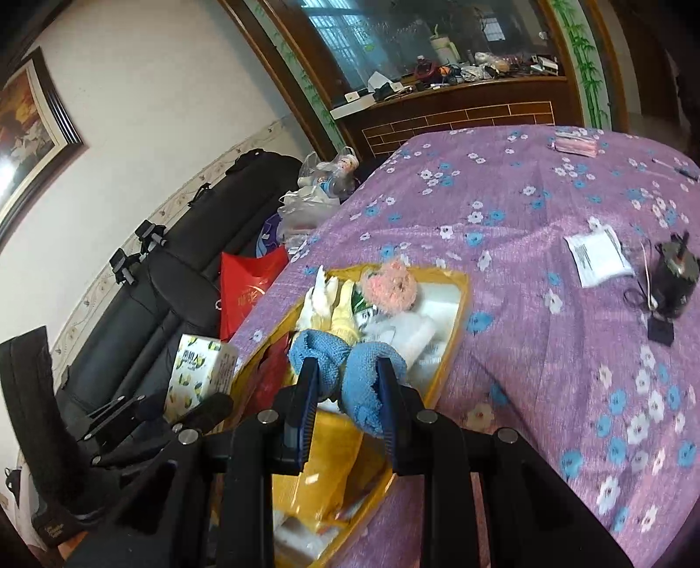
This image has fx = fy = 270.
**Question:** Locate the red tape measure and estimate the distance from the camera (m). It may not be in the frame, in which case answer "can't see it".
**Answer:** can't see it

**Question:** Give the pixel coordinates of a fuzzy blue cloth. It may not be in the frame, in which case answer "can't see it".
**Answer:** (350, 367)

